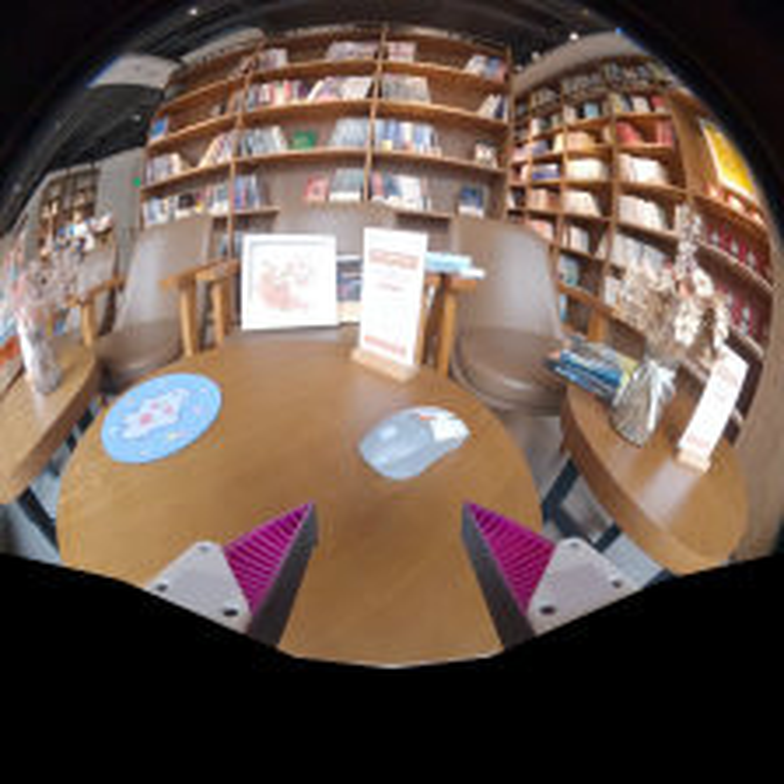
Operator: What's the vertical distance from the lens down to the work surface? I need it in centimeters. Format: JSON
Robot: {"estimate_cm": 23.2}
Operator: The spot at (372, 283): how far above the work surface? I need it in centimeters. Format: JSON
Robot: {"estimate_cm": 13.0}
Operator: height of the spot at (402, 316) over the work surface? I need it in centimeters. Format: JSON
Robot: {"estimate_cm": 9.1}
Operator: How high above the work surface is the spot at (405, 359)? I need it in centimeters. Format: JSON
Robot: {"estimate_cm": 2.6}
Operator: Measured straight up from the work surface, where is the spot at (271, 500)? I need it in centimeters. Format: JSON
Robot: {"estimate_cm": 0.0}
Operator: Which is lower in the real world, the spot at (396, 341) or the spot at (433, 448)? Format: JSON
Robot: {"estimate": "spot at (433, 448)"}
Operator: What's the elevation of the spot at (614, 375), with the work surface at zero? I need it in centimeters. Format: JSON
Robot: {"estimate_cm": 3.9}
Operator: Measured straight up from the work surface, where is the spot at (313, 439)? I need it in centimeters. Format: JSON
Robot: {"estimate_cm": 0.0}
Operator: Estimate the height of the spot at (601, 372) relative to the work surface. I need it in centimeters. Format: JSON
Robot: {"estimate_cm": 3.5}
